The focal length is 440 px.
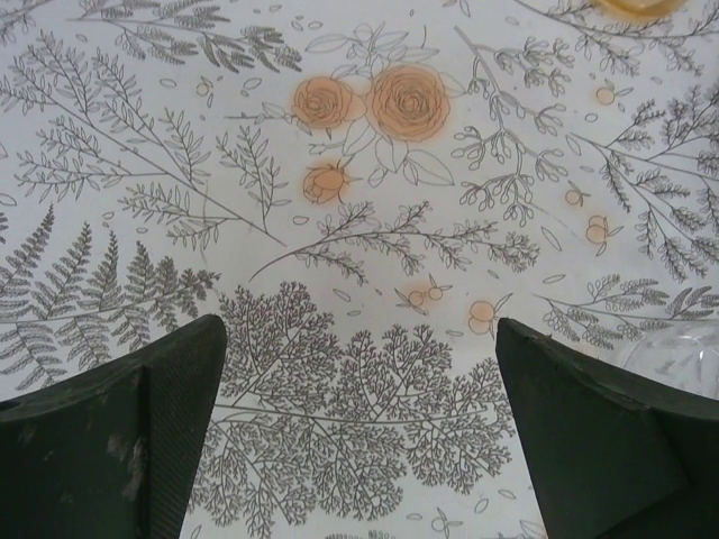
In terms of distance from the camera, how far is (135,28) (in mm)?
211

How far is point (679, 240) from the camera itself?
206 mm

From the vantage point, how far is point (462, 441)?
192mm

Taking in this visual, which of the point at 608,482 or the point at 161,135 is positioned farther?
the point at 161,135

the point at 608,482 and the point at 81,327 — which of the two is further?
the point at 81,327

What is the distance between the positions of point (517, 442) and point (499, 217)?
0.102 meters

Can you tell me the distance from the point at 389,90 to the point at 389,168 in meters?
0.039

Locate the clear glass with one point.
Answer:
[680,354]

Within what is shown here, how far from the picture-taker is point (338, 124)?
0.208 meters

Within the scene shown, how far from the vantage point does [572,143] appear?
0.690 ft

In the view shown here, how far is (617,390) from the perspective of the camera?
83 millimetres

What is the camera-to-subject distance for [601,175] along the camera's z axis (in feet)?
0.685

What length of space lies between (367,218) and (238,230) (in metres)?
0.059

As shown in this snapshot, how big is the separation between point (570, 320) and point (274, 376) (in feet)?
0.445

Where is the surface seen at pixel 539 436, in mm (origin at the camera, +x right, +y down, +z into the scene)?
(47, 43, 112)

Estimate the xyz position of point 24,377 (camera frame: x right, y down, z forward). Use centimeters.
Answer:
(-14.4, 4.7, 19.0)

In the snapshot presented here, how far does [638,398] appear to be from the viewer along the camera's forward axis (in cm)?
7.8

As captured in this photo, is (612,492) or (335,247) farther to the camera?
(335,247)
